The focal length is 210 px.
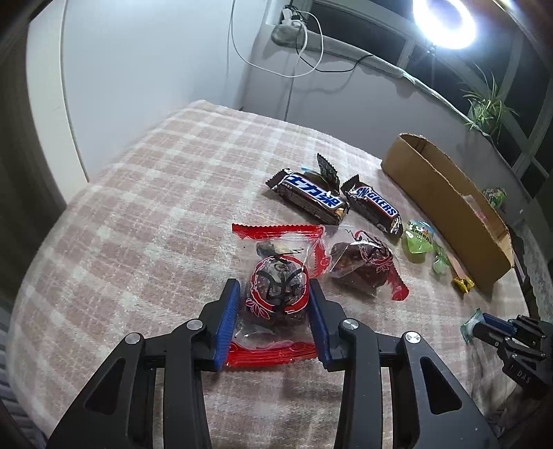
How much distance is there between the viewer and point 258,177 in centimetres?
20.4

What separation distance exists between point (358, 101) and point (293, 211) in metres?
0.606

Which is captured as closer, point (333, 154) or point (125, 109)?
point (125, 109)

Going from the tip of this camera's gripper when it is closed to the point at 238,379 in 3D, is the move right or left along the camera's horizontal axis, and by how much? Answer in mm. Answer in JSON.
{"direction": "left", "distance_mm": 18}

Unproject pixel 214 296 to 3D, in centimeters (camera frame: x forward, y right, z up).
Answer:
(12.2, -3.6, -4.0)

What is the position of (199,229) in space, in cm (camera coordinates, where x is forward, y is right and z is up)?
(15.0, -5.4, 0.0)

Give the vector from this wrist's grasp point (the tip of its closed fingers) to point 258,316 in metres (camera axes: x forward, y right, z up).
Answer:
(-0.025, -0.007, -0.011)

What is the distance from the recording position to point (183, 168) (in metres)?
0.190

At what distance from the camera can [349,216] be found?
7.89 inches

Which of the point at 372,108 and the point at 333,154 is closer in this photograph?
the point at 333,154

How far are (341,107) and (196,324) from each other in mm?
724

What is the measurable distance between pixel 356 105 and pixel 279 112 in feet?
0.864

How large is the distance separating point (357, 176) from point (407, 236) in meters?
0.086

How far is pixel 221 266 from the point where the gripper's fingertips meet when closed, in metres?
0.036

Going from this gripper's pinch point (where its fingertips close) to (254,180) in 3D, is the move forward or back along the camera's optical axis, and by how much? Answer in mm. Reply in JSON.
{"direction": "forward", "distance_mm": 69}

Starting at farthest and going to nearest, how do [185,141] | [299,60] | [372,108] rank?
[372,108]
[299,60]
[185,141]

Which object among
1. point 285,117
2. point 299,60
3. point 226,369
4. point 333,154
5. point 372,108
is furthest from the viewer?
point 285,117

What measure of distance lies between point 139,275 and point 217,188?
10.1cm

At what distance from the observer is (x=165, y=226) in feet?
0.475

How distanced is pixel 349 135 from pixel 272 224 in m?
0.641

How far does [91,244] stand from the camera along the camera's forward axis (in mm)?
117

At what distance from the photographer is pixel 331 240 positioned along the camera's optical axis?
0.137m

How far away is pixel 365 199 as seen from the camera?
0.197 meters

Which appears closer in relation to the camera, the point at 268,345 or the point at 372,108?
the point at 268,345

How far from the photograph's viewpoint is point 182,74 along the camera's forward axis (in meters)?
0.251

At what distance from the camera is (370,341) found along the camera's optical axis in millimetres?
66

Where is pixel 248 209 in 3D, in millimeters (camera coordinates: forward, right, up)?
(174, -20, 17)
